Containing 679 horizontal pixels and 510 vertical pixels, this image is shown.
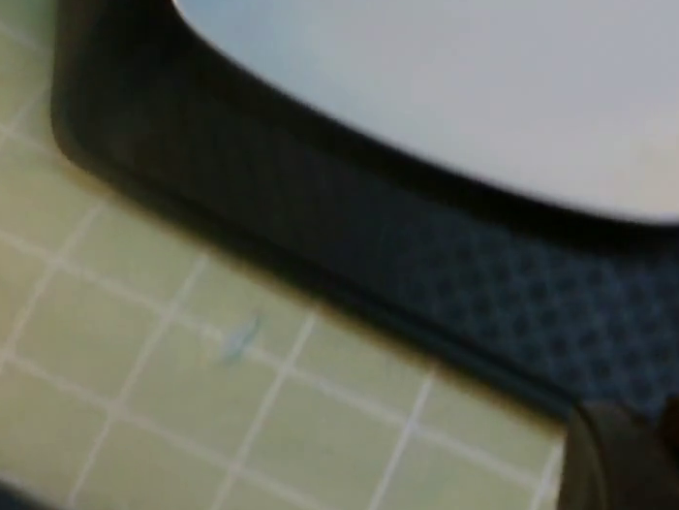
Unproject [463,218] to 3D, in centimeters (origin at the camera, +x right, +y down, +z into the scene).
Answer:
(4.7, -1.4, 33.0)

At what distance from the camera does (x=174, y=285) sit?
13.03 inches

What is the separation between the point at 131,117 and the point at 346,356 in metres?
0.131

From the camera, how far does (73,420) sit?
0.319 metres

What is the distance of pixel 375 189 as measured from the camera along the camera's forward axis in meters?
0.336

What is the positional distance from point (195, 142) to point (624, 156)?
16.5cm

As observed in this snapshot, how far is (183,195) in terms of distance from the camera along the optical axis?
1.115 feet

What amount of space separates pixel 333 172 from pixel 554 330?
10.1cm

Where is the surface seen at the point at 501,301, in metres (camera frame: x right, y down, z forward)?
(0.059, 0.017, 0.320)

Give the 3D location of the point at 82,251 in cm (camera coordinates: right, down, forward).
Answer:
(-9.9, -0.1, 33.7)

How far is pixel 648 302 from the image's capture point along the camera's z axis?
12.47 inches

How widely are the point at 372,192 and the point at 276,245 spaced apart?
1.65 inches

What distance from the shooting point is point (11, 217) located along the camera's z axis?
1.128 feet

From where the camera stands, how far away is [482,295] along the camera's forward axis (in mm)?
321

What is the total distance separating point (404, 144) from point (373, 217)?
0.032m

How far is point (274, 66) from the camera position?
35.3 cm

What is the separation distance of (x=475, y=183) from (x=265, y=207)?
0.080 m

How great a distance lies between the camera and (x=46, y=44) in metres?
0.367
